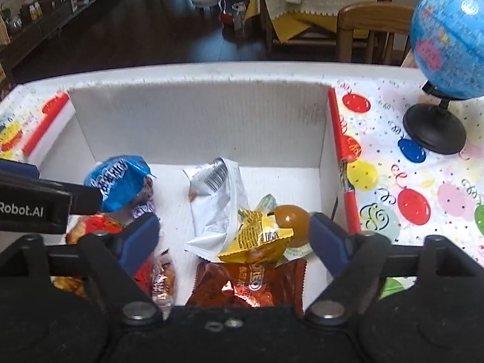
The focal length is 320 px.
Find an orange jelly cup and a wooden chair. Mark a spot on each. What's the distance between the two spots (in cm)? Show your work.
Orange jelly cup: pixel (293, 220), depth ≈ 25.8 cm
Wooden chair: pixel (370, 23), depth ≈ 70.8 cm
Gap in the image plane ≈ 46.5 cm
Depth gap = 70.8 - 25.8 = 45.0 cm
Straight-line distance = sqrt(gap in the image plane^2 + depth gap^2) = sqrt(46.5^2 + 45.0^2) = 64.7 cm
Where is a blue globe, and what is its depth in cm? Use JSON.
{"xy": [465, 40], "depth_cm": 24.3}
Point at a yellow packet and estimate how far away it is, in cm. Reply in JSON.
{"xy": [259, 233], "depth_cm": 23.4}
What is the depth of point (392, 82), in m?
0.469
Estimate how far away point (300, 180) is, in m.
0.338
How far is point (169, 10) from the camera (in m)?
2.949
